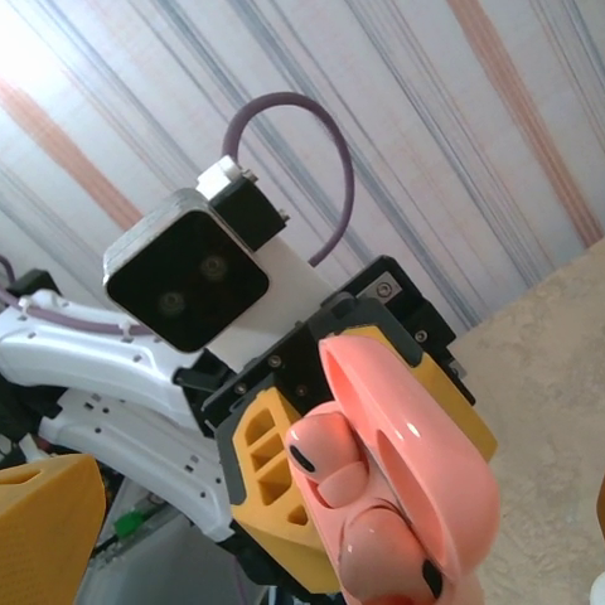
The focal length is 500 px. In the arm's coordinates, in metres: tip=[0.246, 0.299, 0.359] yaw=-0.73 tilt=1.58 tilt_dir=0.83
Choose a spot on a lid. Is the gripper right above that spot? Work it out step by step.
Lid: pixel (419, 429)
Spot straight below the gripper: (372, 503)
Error right in the image ≈ 0.018 m
Error up in the image ≈ -0.002 m
Image right, in the arm's axes = (cos(yaw), sin(yaw)) = (cos(-0.73), sin(-0.73)) = (0.745, -0.667)
Image up, in the arm's axes = (-sin(yaw), cos(yaw)) = (0.667, 0.745)
Move = error right · image right + error up · image up = 0.018 · (0.745, -0.667) + (-0.002) · (0.667, 0.745) = (0.012, -0.013) m
Goal = tip + move = (0.246, 0.299) + (0.012, -0.013) = (0.258, 0.286) m
Distance to move = √(0.012² + (-0.013)²) = 0.018 m
Lined up (within 0.02 m)? 0.018 < 0.02, so yes
